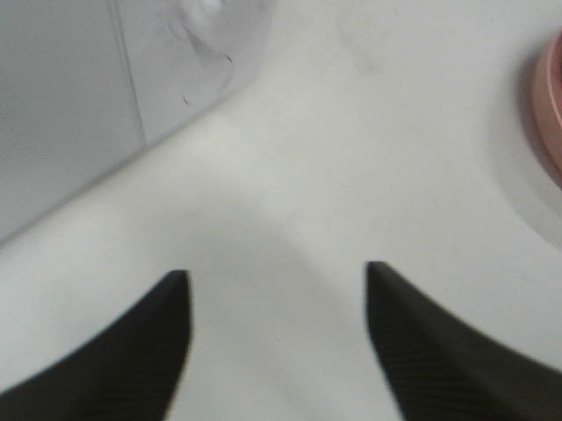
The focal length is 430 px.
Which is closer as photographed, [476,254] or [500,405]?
[500,405]

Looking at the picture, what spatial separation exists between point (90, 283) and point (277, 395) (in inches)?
4.56

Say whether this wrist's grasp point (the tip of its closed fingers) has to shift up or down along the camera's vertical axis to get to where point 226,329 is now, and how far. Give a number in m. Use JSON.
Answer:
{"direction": "down", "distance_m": 0.044}

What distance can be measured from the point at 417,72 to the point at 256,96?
0.425ft

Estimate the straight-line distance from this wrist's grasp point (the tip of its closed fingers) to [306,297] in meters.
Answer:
0.14

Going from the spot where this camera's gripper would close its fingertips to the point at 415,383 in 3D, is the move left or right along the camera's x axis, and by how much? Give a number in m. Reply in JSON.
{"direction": "right", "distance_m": 0.027}

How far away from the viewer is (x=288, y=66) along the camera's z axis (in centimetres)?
31.9

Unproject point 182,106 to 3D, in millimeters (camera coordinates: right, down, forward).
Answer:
(-59, -51, 262)

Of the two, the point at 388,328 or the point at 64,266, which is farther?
the point at 64,266

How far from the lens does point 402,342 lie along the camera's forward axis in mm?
94

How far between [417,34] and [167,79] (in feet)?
0.72

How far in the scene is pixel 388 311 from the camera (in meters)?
0.10

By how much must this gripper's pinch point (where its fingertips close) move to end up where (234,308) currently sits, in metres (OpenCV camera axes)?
(-0.025, 0.034, 0.123)

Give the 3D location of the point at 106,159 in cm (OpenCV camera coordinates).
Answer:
(-9.6, -1.8, 24.3)

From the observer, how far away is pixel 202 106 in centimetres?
28.0

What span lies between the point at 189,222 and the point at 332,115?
0.13 m

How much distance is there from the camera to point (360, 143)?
0.30 meters

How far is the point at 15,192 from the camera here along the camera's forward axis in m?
0.20

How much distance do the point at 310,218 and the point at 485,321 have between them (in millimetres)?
121

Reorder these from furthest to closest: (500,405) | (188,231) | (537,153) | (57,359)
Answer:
(537,153) → (188,231) → (57,359) → (500,405)

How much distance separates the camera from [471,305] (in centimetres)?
26.6

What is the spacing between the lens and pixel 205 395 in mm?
224

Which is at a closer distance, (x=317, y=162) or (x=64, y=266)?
(x=64, y=266)

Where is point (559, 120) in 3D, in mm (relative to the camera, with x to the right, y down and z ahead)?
(192, -49, 300)

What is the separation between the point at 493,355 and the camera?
0.07 metres

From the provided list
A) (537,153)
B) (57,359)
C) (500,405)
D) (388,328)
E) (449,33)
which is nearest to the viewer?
(500,405)
